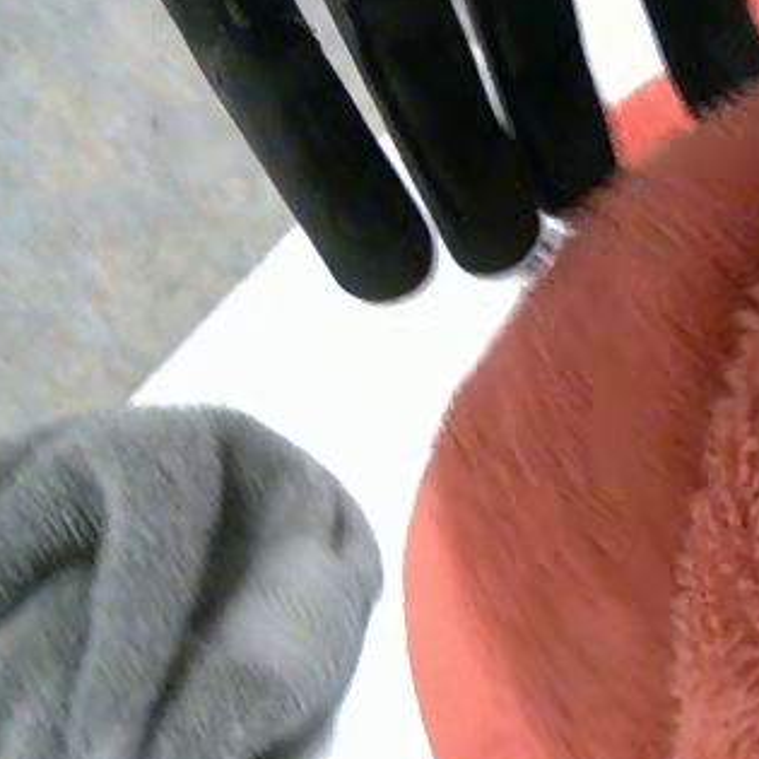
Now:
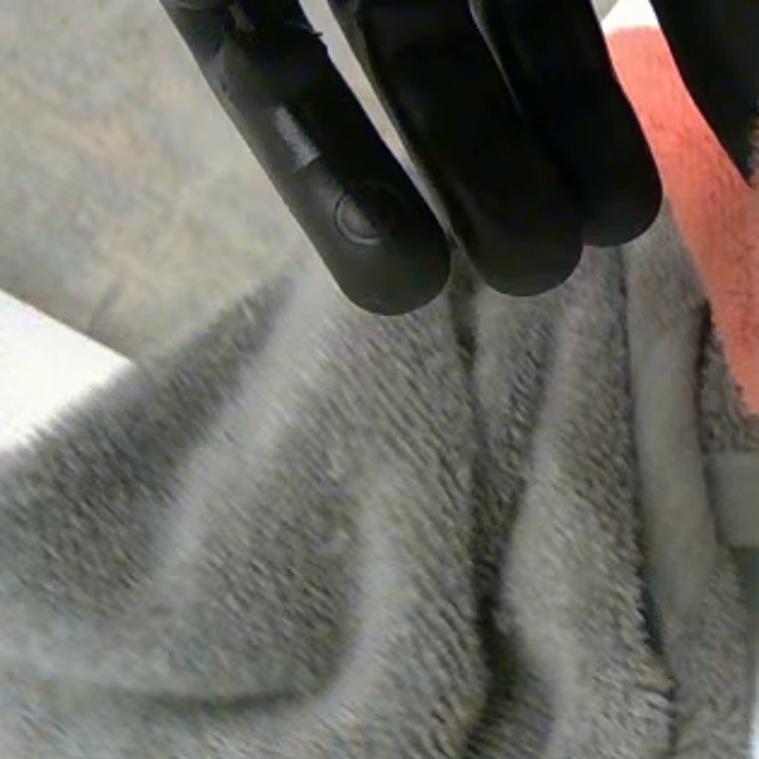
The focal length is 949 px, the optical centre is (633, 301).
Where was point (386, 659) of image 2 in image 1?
out of view
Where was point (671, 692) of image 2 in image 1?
out of view
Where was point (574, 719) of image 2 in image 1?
out of view
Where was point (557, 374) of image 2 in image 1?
out of view
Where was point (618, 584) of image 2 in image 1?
out of view
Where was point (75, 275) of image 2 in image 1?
out of view
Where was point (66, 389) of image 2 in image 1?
out of view
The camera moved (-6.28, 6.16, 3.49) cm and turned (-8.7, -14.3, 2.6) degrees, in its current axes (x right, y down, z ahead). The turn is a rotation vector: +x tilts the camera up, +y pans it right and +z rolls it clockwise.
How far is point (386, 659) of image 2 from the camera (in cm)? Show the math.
Same point in image 1: out of view, so can't triangulate
Depth ~ 18.3 cm
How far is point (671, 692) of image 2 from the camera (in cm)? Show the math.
Same point in image 1: out of view, so can't triangulate
Depth ~ 18.4 cm
